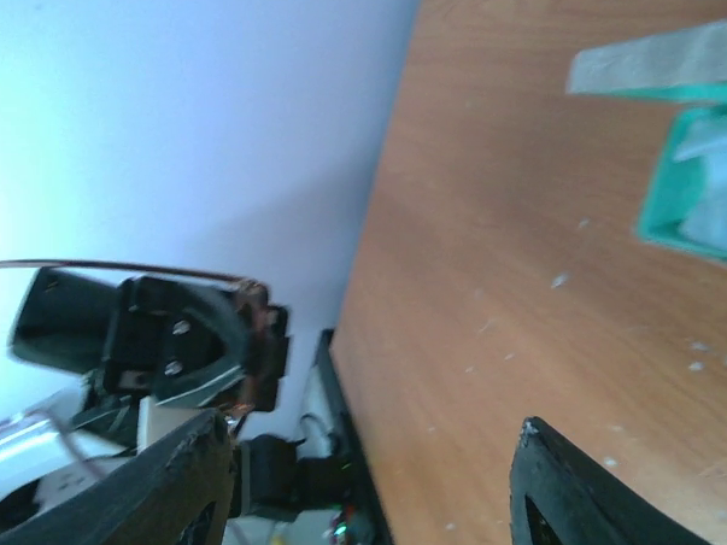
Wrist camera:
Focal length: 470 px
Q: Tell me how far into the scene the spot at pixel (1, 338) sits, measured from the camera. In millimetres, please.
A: 721 mm
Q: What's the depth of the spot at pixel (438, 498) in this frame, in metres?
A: 0.404 m
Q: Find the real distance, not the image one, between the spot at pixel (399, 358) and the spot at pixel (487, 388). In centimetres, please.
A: 17.0 cm
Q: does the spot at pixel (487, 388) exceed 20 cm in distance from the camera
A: Yes
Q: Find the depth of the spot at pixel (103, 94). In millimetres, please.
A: 631 mm
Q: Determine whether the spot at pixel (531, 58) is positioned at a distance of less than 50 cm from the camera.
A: Yes
